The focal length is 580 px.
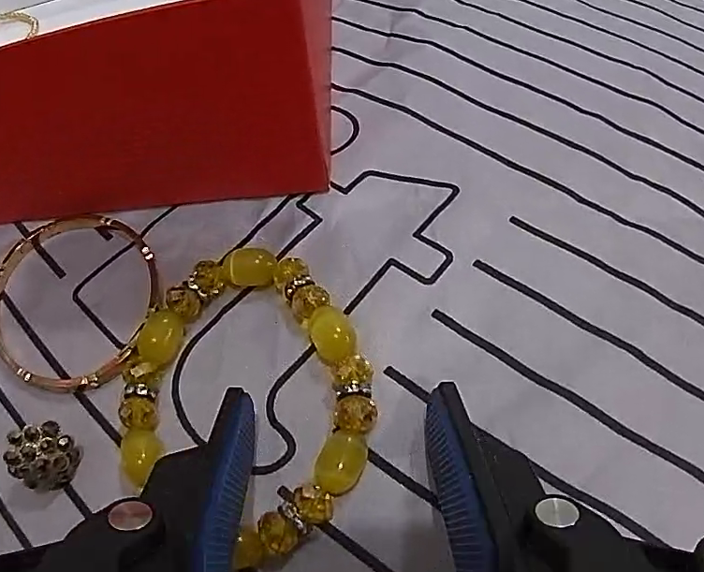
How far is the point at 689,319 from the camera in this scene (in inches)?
5.20

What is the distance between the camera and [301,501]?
11.7 centimetres

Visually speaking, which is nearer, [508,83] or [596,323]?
[596,323]

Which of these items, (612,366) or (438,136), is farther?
(438,136)

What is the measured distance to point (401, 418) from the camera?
12.8cm

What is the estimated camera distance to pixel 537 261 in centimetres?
14.7

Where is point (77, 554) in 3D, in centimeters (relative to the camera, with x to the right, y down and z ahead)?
(-3.8, 3.8, 6.8)

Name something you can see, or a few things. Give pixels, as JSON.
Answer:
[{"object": "thin gold chain", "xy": [7, 27]}, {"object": "chunky yellow bead bracelet", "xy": [326, 331]}]

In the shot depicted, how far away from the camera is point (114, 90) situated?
0.430 feet

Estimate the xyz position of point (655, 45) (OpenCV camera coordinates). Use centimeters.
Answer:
(12.5, -9.7, 19.9)

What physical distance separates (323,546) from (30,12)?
1.038 feet

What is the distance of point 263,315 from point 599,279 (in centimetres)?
8.8

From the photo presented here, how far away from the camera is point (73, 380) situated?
13.7cm

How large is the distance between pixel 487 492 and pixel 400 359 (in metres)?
0.05

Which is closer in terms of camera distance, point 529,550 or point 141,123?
point 529,550

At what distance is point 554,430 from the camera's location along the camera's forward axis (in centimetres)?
12.2

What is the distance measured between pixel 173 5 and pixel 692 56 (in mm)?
198

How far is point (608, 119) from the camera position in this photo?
175 millimetres
